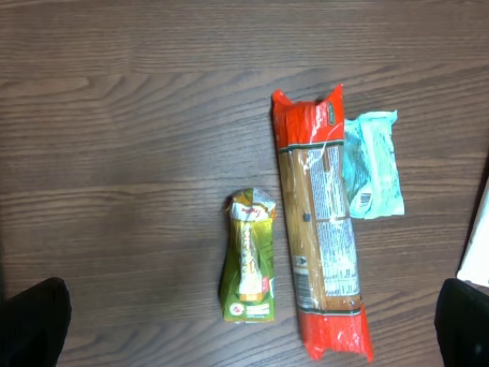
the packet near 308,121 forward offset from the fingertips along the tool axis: 0.29 m.
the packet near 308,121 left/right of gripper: Right.
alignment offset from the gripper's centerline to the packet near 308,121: Right: 0.07 m, down: 0.04 m.
